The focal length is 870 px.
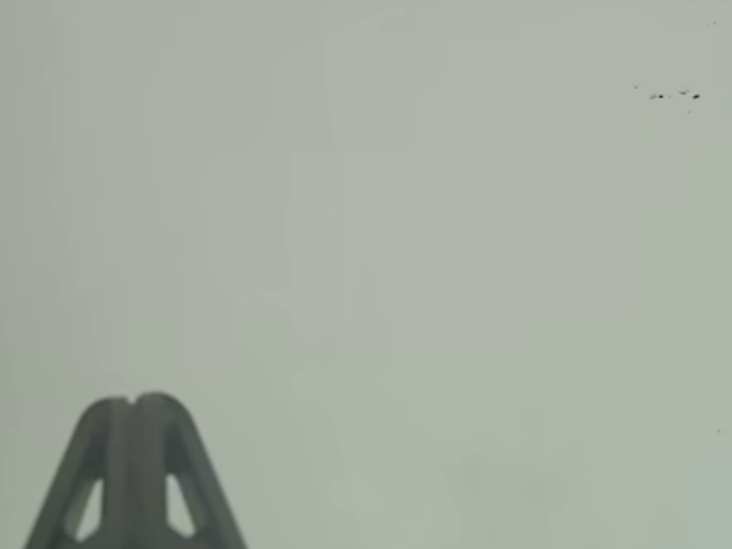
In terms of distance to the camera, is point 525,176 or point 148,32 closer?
point 148,32

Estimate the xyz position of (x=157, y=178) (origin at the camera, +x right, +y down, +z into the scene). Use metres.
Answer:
(-0.151, -0.071, 0.626)

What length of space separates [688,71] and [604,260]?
14.7 centimetres

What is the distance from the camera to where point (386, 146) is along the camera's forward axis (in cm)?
65.3

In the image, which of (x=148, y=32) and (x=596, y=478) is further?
(x=596, y=478)

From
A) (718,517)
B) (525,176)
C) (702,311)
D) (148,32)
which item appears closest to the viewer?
(148,32)

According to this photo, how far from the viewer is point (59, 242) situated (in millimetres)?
631

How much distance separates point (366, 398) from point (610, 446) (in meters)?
0.232

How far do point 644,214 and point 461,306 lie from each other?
149 millimetres

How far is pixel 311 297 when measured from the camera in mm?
697

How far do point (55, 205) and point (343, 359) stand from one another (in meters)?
0.266

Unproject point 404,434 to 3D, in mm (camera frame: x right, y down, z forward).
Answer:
(32, 140, 778)

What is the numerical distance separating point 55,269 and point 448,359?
1.084 feet

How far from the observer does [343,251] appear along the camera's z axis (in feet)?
2.248

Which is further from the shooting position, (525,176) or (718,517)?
(718,517)

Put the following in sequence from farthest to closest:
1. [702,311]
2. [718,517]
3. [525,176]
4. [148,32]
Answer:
[718,517] > [702,311] > [525,176] > [148,32]

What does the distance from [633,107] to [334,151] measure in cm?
21.2

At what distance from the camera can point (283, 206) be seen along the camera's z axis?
65.8 cm

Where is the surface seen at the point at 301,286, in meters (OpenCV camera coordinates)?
(-0.052, 0.009, 0.691)

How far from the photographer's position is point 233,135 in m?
0.624

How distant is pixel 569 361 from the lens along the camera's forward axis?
2.537ft

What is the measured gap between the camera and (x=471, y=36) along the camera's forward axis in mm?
630

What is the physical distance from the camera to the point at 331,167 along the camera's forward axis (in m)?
0.651
